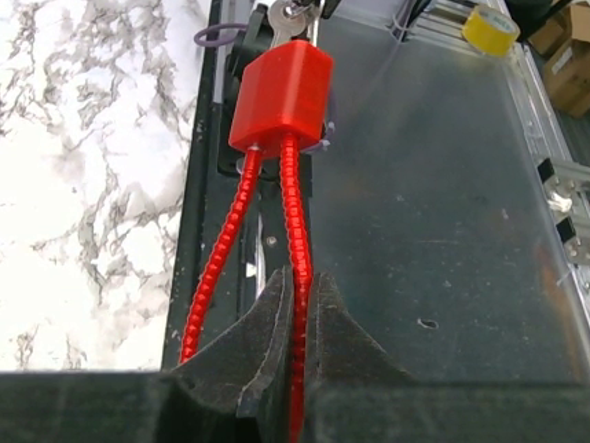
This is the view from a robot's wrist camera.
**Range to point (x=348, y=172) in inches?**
26.9 inches

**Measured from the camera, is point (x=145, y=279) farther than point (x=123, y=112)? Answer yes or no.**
No

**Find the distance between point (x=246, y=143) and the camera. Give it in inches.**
6.9 inches

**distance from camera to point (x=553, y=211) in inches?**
30.2 inches

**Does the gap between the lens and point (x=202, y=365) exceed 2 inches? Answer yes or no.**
Yes

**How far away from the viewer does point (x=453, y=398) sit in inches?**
1.3 inches

